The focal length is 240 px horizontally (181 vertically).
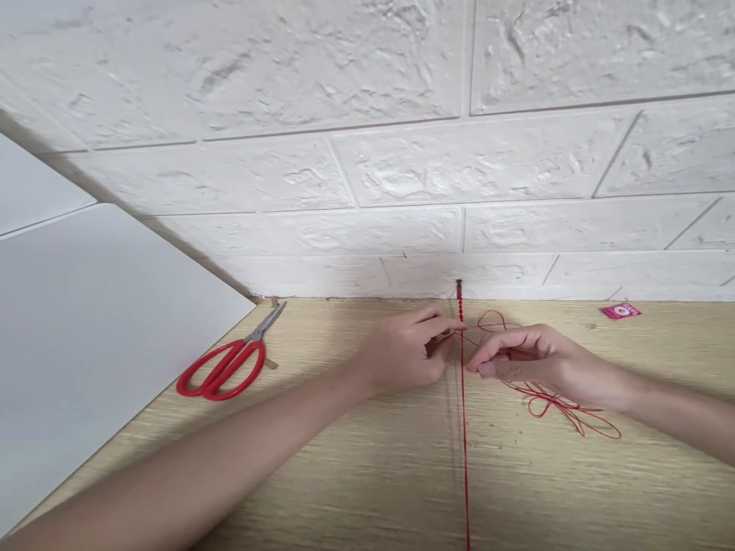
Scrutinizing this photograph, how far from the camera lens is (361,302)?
1.249 feet

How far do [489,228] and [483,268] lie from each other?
0.242 feet

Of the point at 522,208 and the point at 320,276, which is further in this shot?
the point at 320,276

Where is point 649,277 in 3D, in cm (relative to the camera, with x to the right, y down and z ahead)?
(32.7, 0.4, 21.8)

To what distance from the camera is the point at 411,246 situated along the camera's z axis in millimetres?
261

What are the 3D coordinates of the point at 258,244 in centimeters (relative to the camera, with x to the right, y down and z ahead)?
(-12.3, -4.8, 31.9)

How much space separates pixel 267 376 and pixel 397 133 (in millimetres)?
358

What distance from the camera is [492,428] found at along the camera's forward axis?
204 millimetres

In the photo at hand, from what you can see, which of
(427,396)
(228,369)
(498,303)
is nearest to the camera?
(427,396)

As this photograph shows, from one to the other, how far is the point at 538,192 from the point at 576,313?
0.738 feet

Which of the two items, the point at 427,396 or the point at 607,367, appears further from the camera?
the point at 427,396

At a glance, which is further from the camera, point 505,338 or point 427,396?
point 427,396

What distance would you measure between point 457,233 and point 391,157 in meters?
0.106

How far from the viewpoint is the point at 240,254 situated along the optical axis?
0.348m

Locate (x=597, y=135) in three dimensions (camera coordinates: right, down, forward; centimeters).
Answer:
(14.9, -12.3, 12.9)

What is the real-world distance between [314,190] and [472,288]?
0.771ft

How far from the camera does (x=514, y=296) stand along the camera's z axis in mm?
299

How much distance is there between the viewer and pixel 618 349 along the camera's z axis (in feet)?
0.727

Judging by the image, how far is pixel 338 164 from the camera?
0.198 metres

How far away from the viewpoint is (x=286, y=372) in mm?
320

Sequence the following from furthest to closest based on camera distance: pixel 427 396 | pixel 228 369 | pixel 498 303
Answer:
pixel 228 369 → pixel 498 303 → pixel 427 396

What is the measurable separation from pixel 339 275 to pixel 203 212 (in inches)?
6.36

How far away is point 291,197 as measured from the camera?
238 mm
